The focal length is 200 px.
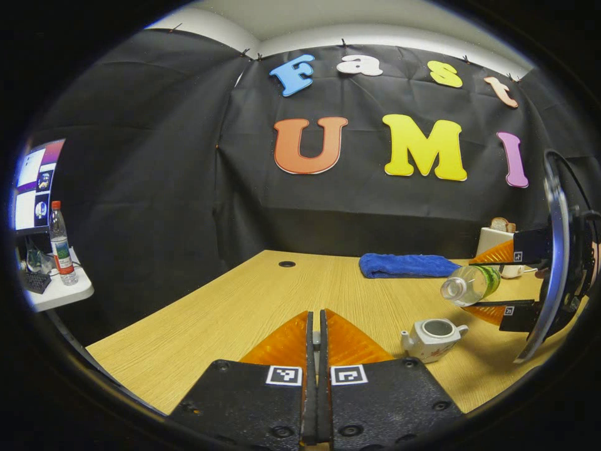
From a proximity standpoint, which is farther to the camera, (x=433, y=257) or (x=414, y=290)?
(x=433, y=257)

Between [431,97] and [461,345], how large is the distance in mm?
990

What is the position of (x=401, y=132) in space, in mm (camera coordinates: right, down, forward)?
(386, -418, 630)

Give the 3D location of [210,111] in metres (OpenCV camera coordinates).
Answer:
(-0.420, -0.590, 0.705)

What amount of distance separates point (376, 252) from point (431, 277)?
25.2 centimetres

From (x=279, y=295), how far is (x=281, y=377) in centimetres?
36.3

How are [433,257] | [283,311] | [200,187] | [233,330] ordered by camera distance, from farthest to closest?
1. [200,187]
2. [433,257]
3. [283,311]
4. [233,330]

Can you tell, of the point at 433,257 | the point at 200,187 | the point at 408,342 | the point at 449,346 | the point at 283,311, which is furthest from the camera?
the point at 200,187

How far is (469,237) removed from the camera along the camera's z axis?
22.40 inches

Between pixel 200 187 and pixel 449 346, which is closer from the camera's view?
pixel 449 346

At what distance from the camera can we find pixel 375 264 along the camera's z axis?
21.24 inches

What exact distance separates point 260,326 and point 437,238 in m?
0.678

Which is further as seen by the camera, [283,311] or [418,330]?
[283,311]

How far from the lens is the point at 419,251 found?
647mm

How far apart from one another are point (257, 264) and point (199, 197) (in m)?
0.411

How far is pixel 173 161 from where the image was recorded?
0.617 m

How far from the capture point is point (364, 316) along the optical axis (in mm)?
318

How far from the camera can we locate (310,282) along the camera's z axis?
48.8cm

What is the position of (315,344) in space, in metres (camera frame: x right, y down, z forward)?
(0.007, 0.079, 0.098)

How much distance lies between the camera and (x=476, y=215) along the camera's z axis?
1.781 ft

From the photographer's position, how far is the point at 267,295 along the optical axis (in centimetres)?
40.4

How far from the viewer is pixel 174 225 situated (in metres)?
0.653

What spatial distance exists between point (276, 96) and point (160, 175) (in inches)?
26.12
